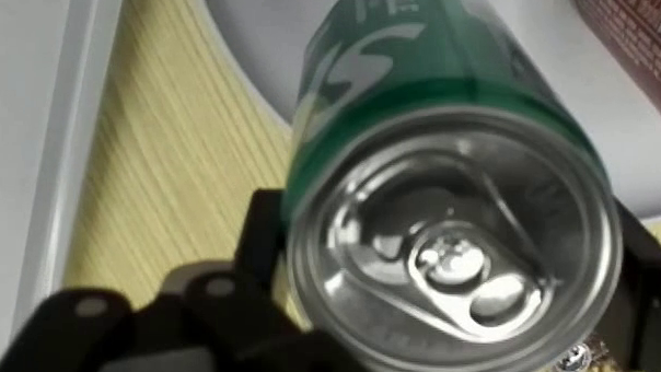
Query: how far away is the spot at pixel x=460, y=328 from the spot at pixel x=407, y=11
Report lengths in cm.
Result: I get 6.9 centimetres.
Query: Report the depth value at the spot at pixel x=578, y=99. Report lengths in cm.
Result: Estimated at 29.1 centimetres.
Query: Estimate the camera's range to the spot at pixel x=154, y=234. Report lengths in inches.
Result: It's 12.7 inches away.
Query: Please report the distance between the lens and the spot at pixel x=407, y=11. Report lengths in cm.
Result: Roughly 17.3 centimetres from the viewpoint.
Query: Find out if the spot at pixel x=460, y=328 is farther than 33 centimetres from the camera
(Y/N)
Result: N
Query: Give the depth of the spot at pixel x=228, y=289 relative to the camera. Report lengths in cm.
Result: The depth is 12.1 centimetres.
